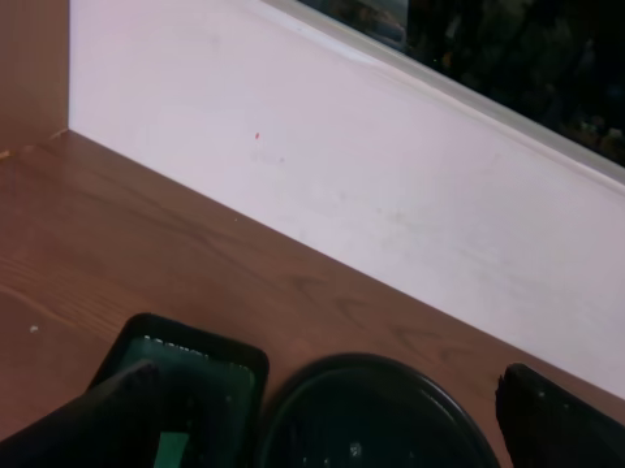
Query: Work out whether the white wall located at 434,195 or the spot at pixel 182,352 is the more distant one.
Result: The white wall located at 434,195
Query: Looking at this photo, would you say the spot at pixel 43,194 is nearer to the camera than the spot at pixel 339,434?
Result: No
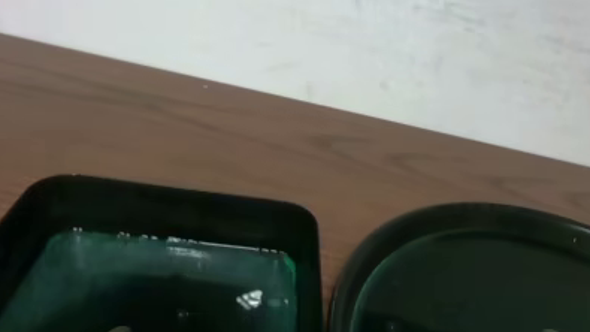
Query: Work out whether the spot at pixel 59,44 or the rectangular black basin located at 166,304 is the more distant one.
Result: The spot at pixel 59,44
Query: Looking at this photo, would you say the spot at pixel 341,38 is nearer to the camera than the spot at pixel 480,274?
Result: No
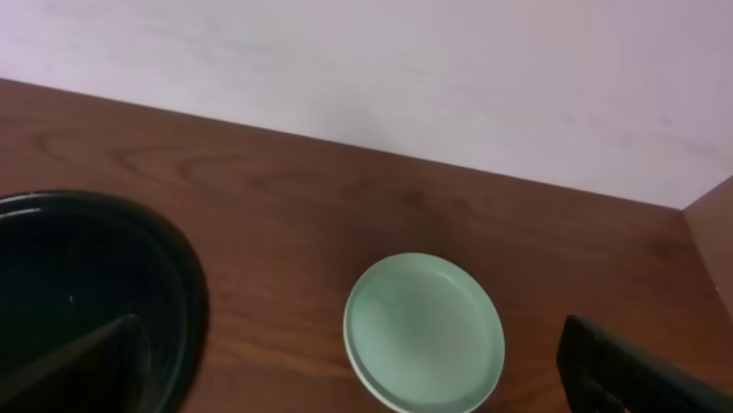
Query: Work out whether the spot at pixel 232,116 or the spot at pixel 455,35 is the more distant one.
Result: The spot at pixel 232,116
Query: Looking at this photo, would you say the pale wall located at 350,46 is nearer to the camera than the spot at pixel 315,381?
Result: No
